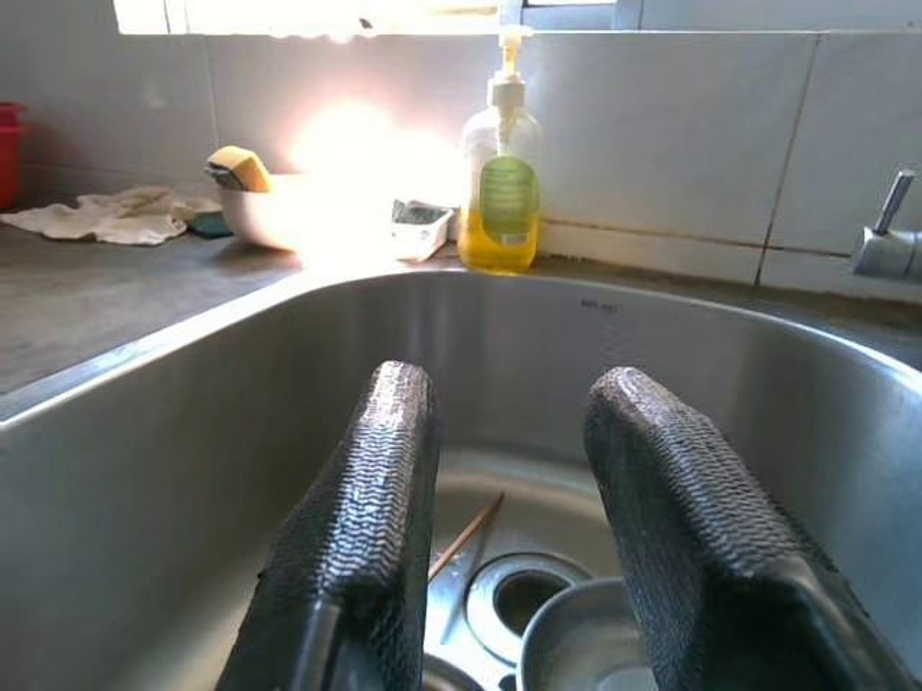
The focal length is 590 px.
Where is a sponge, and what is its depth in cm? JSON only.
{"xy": [235, 164], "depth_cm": 49.7}
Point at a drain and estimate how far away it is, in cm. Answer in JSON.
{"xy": [510, 589], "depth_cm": 44.7}
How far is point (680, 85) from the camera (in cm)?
46.0
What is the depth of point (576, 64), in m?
0.485
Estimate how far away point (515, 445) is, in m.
0.531
